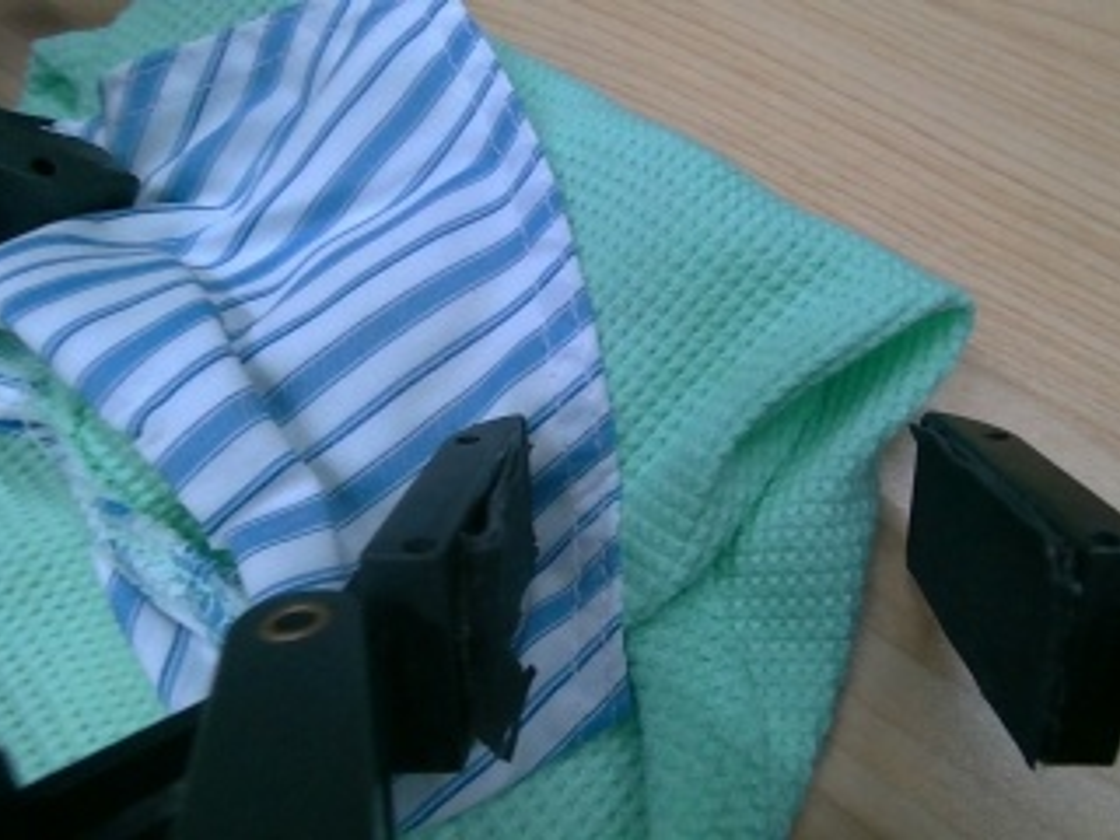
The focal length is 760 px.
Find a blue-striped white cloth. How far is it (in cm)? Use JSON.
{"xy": [327, 306], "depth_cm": 10.2}
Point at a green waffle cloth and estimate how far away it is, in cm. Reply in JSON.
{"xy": [785, 337], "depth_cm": 9.4}
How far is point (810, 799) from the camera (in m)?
0.091
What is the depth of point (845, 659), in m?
0.091
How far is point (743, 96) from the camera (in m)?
0.149
